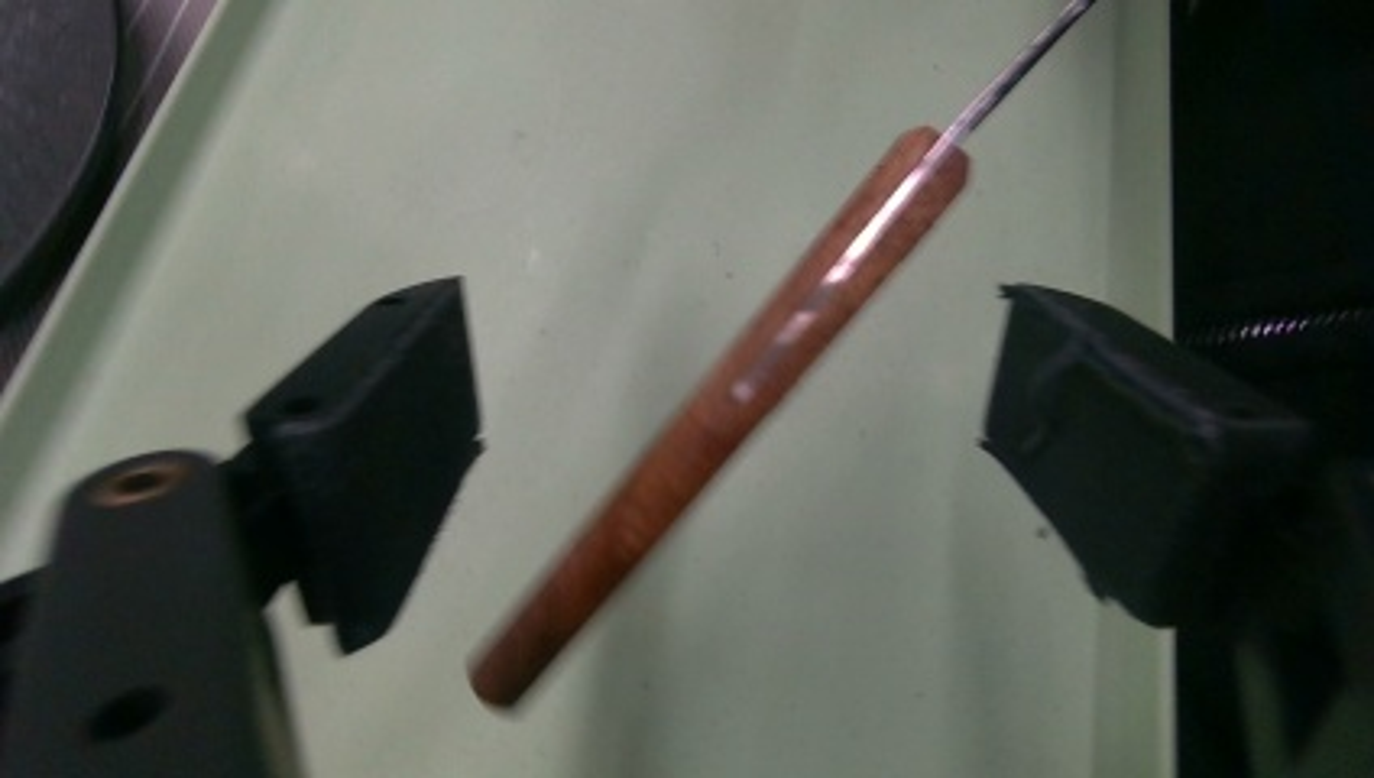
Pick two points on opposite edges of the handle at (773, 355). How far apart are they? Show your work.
Actual span ≈ 9.9 cm
Edge pixels: (490, 702), (948, 143)
Apparent span = √((948 − 490)² + (702 − 143)²) = 723 px
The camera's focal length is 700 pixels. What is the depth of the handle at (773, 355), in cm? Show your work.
Distance from the camera = focal length × actual span ÷ apparent span = 700 × 9.9 ÷ 723 = 9.6 cm
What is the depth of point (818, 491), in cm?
16.9
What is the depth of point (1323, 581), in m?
0.061
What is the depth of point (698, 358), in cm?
17.9
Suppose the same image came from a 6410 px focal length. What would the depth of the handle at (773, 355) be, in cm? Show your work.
Distance from the camera = focal length × actual span ÷ apparent span = 6410 × 9.9 ÷ 723 = 87.8 cm
